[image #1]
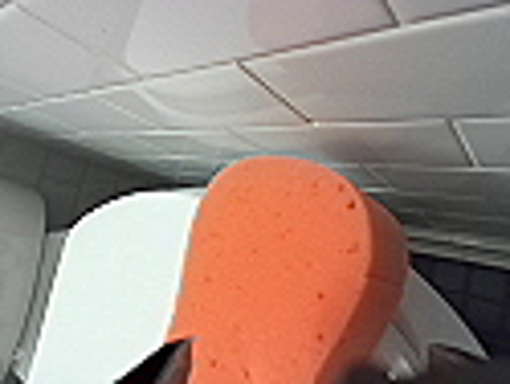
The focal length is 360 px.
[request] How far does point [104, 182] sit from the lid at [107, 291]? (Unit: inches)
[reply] 17.0 inches.
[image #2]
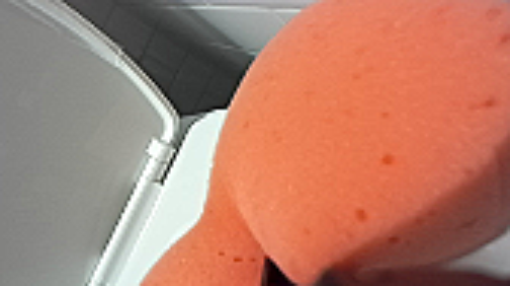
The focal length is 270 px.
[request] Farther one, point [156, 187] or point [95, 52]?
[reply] Point [156, 187].
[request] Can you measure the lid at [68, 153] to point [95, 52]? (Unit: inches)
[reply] 4.1 inches.
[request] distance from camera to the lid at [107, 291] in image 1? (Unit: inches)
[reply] 14.0 inches.
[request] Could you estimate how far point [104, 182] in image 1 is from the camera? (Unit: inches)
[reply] 29.0 inches.
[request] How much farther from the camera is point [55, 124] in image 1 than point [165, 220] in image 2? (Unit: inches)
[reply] 5.9 inches.
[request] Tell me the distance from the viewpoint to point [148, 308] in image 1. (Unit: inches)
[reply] 12.4 inches.
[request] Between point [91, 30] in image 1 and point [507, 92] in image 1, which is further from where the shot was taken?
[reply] Point [91, 30] in image 1.
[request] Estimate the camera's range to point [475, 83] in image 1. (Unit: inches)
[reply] 5.7 inches.
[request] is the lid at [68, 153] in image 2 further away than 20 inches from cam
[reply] No.
